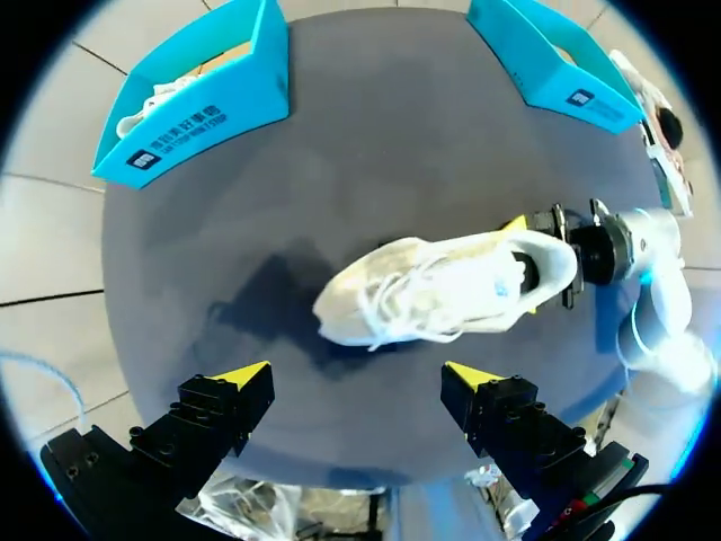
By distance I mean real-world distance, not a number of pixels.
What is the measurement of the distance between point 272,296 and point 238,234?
0.333 feet

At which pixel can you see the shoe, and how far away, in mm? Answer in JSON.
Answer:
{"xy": [444, 287], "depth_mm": 190}

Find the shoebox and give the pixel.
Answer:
[551,68]

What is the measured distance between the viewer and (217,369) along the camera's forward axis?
31.7 cm

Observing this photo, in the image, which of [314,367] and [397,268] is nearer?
[397,268]

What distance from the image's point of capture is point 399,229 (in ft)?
0.943

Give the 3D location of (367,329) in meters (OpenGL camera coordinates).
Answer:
(0.008, -0.050, -0.219)

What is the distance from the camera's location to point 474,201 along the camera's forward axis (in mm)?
278

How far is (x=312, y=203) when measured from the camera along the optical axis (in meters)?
0.293

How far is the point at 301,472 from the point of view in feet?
1.035

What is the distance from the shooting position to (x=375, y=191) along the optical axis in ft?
0.942

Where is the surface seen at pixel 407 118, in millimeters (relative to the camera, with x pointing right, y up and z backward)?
(68, 221, -278)

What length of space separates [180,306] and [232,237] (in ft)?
0.525

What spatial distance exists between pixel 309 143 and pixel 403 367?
1.083 ft

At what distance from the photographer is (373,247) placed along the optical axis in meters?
0.291

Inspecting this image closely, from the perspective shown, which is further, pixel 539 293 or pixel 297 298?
pixel 297 298

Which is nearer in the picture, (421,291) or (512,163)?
(421,291)

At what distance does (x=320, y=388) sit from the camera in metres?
0.304

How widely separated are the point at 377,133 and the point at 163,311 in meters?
0.461
